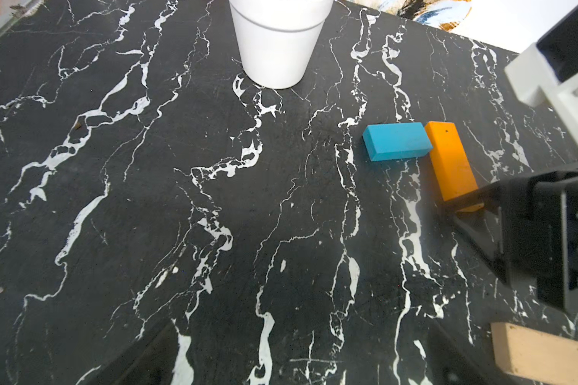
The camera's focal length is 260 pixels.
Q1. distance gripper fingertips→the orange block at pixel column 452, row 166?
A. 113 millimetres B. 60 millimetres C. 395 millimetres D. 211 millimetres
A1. D

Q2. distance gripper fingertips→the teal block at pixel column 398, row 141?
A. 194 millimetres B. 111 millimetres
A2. A

